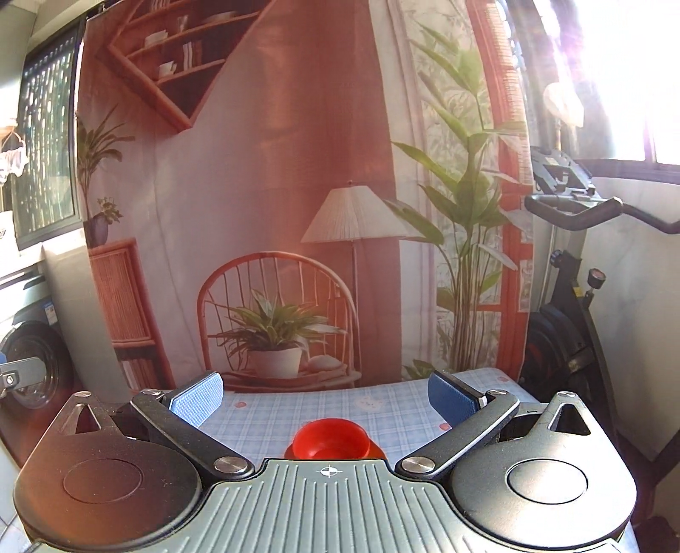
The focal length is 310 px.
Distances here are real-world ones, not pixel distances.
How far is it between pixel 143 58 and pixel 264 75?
378 millimetres

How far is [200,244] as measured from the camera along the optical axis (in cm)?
73.1

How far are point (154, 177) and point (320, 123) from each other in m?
0.43

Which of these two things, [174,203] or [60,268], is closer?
[174,203]

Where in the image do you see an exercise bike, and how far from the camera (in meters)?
(570, 298), 0.708 meters

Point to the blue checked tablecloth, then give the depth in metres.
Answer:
[383, 409], 0.633 metres

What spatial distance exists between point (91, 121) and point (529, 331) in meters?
1.52

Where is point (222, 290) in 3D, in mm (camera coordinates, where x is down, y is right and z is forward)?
(-16, -257, 766)

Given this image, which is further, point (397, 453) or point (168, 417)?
point (397, 453)

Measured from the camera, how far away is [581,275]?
2.211 ft

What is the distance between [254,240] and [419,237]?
0.39 m

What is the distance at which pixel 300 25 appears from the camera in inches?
21.93

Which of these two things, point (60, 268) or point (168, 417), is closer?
point (168, 417)

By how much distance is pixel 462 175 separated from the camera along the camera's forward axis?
2.216ft

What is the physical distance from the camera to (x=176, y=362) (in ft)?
2.73

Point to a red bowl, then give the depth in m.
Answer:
(332, 438), 0.495 m

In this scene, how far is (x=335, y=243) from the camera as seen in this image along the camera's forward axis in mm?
729

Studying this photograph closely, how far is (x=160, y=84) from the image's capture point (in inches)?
23.66

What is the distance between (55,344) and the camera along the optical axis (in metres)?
1.10

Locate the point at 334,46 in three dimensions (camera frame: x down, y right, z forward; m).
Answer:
(-0.589, 0.021, 0.578)
